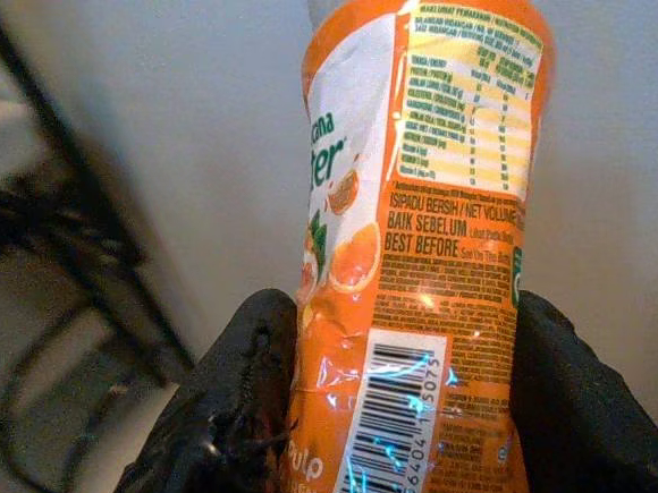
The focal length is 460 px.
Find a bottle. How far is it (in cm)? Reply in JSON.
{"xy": [415, 261], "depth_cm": 6.9}
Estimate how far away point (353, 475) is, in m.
0.065
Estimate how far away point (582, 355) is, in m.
0.069
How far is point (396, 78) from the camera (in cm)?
7.4
